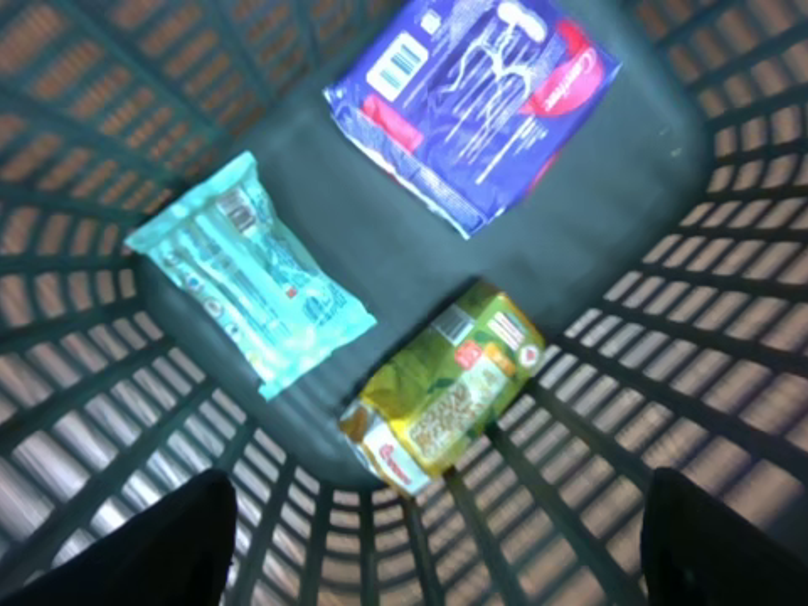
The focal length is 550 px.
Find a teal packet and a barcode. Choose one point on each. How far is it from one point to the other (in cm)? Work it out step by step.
Teal packet: at (231, 255), depth: about 32.5 cm
Barcode: at (399, 64), depth: about 29.5 cm
Difference in the image plane: about 14.3 cm
Depth difference = 32.5 - 29.5 = 3.0 cm
Straight-line distance = sqrt(difference in the image plane^2 + depth difference^2) = sqrt(14.3^2 + 3.0^2) = 14.6 cm
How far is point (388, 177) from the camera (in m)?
0.36
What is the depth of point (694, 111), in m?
0.36
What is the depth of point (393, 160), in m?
0.32
